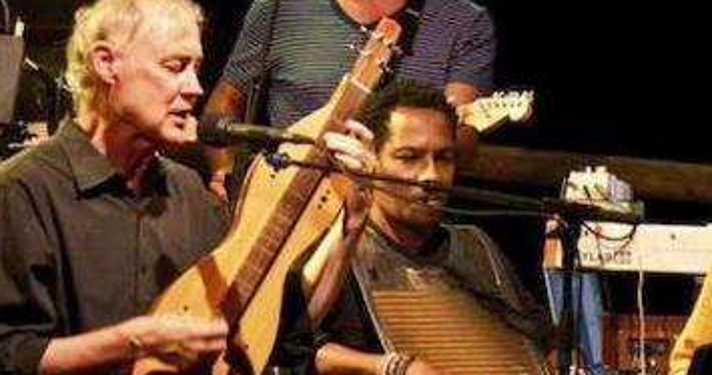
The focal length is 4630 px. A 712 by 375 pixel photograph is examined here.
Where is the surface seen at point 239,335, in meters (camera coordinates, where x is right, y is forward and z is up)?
(-0.25, 9.85, -0.32)

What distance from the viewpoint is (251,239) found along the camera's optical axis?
987 cm

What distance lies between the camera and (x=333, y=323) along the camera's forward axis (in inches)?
438

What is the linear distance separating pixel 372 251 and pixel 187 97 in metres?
1.47

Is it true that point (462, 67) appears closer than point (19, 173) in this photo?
No

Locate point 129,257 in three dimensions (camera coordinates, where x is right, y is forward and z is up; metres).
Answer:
(-0.48, 9.90, -0.15)

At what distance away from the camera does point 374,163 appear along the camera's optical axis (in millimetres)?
9809

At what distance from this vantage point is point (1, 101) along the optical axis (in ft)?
41.2

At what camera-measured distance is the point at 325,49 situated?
13204 mm

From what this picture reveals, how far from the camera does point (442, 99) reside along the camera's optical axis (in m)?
11.7

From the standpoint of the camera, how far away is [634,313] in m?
13.1

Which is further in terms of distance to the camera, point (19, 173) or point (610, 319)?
point (610, 319)

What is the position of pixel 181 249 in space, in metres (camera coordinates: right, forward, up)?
(-0.38, 10.06, -0.14)

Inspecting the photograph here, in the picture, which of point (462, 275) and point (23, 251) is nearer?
point (23, 251)

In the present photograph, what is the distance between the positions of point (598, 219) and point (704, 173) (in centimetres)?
618

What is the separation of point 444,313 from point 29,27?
8.69 meters

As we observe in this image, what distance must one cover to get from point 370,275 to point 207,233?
1123mm

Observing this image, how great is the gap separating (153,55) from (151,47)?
0.09ft

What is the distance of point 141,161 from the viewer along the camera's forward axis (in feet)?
33.2

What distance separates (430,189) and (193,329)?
56 cm

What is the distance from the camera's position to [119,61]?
9.98 metres
